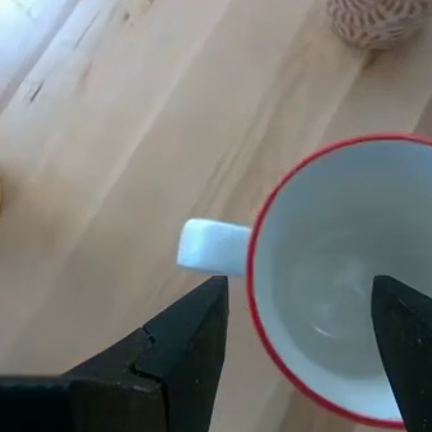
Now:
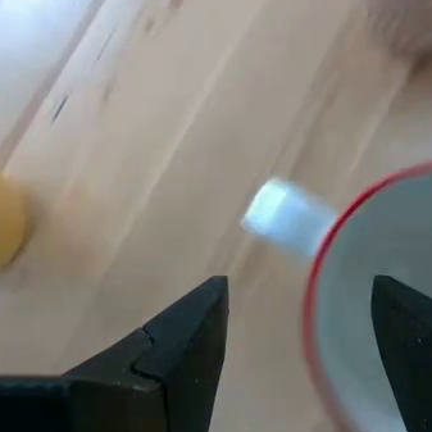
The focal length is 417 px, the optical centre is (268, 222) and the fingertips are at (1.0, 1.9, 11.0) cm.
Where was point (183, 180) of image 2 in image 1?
[152, 161]
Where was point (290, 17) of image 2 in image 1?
[256, 14]
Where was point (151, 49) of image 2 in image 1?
[128, 37]
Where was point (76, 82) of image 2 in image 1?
[53, 68]
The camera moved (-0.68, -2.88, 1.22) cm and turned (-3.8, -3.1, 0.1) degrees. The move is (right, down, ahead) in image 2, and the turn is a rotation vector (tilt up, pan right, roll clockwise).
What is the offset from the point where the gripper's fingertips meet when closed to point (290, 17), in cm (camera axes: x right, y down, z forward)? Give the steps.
Match in image 1: (256, 14)
Lens distortion: small
Without the rotation = (256, 14) rotated by (3.8, 3.1, -0.1) degrees = (278, -22)
Shift in y = -22 - 17 = -39 px
Pixels from centre = -22 - 222 = -244 px
Depth = (focal length * move down - pixels from centre * move ahead) / shift = (417 * (-2.88) - (-244) * 1.22) / (-39) = (-1200.96 - (-297.68)) / (-39) = -903.28 / (-39) = 23.2 cm
Right of the camera = (x - centre x) * depth / focal length = (290 - 268) * 23.2 / 417 = 1.2 cm
Down from the camera = (y - centre y) * depth / focal length = (17 - 222) * 23.2 / 417 = -11.4 cm
Offset = (right, down, depth) - fingertips = (1.2, -11.4, 23.2) - (1.0, 1.9, 11.0) = (0.2, -13.3, 12.2) cm
Between the fingers? no
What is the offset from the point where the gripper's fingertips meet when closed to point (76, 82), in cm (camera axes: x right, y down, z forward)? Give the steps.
Match in image 1: (53, 68)
Lens distortion: small
Without the rotation = (53, 68) rotated by (3.8, 3.1, -0.1) degrees = (75, 41)
Shift in y = 41 - 82 = -41 px
Pixels from centre = 41 - 222 = -181 px
Depth = (focal length * move down - pixels from centre * move ahead) / shift = (417 * (-2.88) - (-181) * 1.22) / (-41) = (-1200.96 - (-220.82)) / (-41) = -980.14 / (-41) = 23.9 cm
Right of the camera = (x - centre x) * depth / focal length = (76 - 268) * 23.9 / 417 = -11.0 cm
Down from the camera = (y - centre y) * depth / focal length = (82 - 222) * 23.9 / 417 = -8.0 cm
Offset = (right, down, depth) - fingertips = (-11.0, -8.0, 23.9) - (1.0, 1.9, 11.0) = (-12.0, -9.9, 12.9) cm
Between the fingers? no
